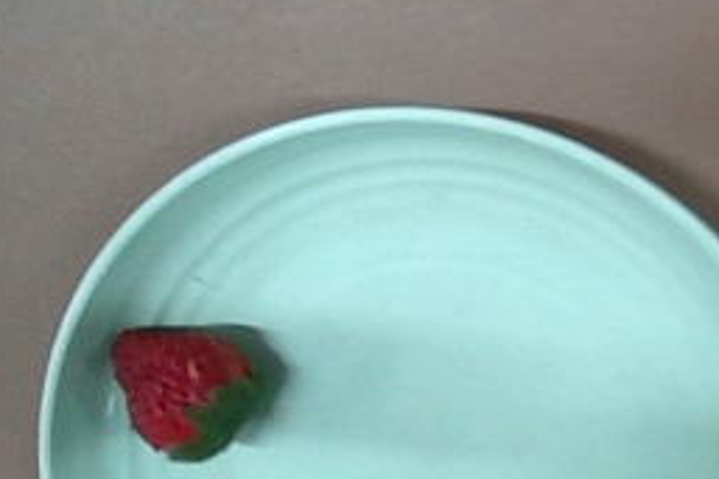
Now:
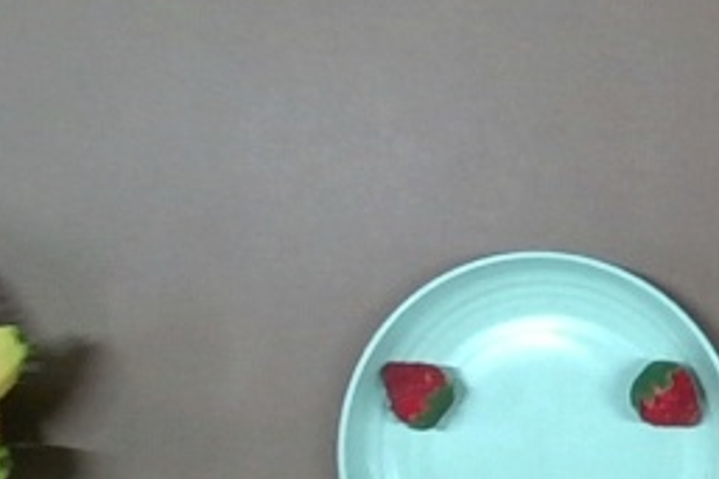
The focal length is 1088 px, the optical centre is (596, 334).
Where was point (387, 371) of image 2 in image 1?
[124, 348]
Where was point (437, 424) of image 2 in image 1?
[236, 438]
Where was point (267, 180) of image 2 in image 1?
out of view
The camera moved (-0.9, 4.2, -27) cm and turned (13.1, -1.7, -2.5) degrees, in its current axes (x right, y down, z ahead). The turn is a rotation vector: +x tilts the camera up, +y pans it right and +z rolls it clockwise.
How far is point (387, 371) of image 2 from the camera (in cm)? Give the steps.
Match in image 1: (124, 348)
Lens distortion: small
With the camera's turn undone = (124, 348) rotated by (-13.1, 1.7, 2.5) degrees = (144, 580)
Disparity in x = 144 − 387 = -243 px
Pixels from centre = 144 − 596 = -452 px
Depth = (focal length × move right − pixels from centre × move ahead) / disparity = (1088 × (-0.9) − (-452) × (-27)) / (-243) = (-979.2 − 12204) / (-243) = -13183.2 / (-243) = 54.3 cm
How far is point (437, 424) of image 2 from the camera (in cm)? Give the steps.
Match in image 1: (236, 438)
Lens distortion: small
With the camera's turn undone = (236, 438) rotated by (-13.1, 1.7, 2.5) degrees = (245, 681)
Disparity in y = 681 − 424 = 257 px
Pixels from centre = 681 − 334 = 347 px
Depth = (focal length × move down − pixels from centre × move ahead) / disparity = (1088 × 4.2 − 347 × (-27)) / 257 = (4569.6 − (-9369)) / 257 = 13938.6 / 257 = 54.2 cm
